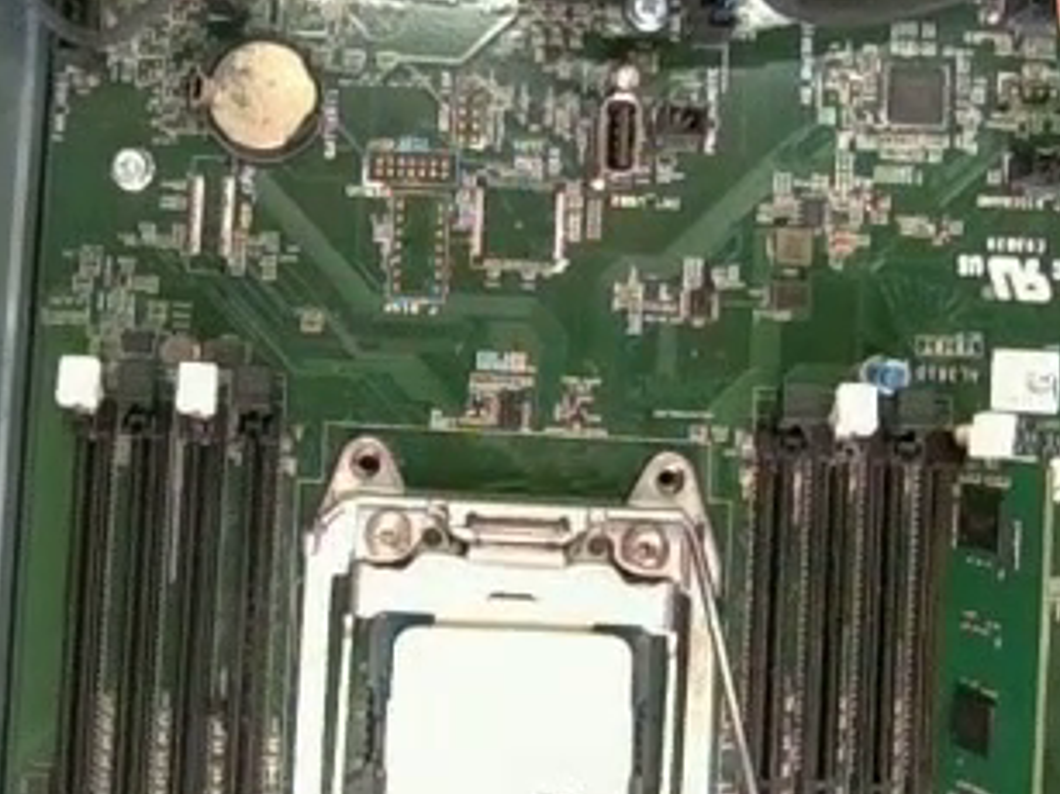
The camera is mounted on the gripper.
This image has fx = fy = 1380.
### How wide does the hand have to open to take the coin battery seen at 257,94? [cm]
Roughly 2.1 cm.

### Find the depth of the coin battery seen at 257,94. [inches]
Depth: 9.9 in.

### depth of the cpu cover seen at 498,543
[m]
It's about 0.246 m away.

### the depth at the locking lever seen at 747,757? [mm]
It's roughly 244 mm from the lens.

